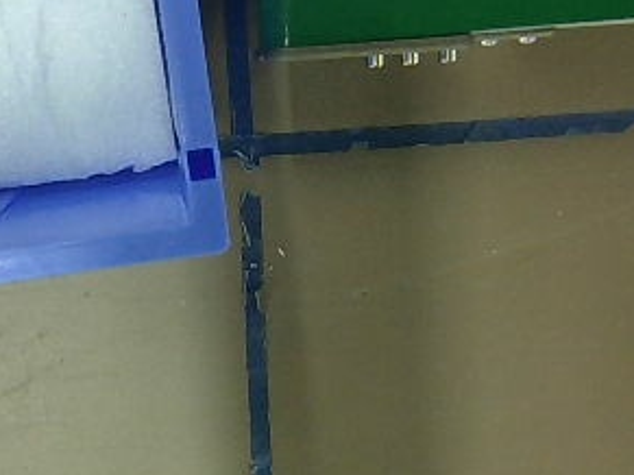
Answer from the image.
the surface at (373, 378)–the surface at (160, 79) distance: 7.0 in.
depth at the surface at (523, 249): 19.4 in.
proximity winner the surface at (406, 293) vs the surface at (160, 79): The surface at (160, 79).
the surface at (406, 293) to the surface at (574, 90) straight line: 4.7 in.
depth at the surface at (523, 425): 20.0 in.
camera range to the surface at (260, 386): 19.1 in.
the surface at (574, 90) z distance from camera: 19.0 in.
measured depth of the surface at (373, 378): 19.4 in.
